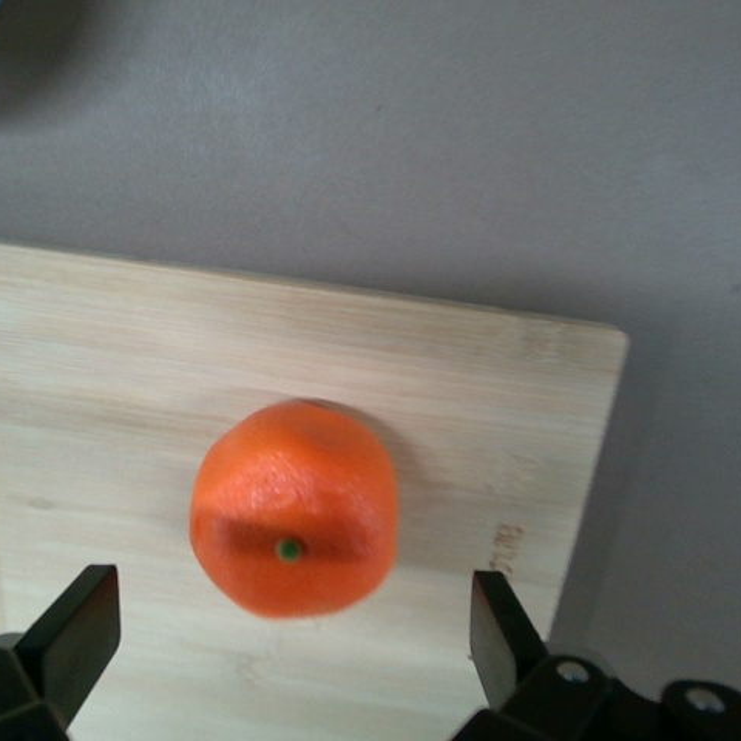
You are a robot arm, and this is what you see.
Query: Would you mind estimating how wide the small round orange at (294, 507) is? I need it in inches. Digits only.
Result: 2.7
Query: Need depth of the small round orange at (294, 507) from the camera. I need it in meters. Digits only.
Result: 0.185
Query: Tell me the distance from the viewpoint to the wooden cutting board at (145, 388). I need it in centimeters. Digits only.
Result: 23.6
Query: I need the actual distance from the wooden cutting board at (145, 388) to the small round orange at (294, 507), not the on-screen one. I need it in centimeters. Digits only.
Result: 8.8
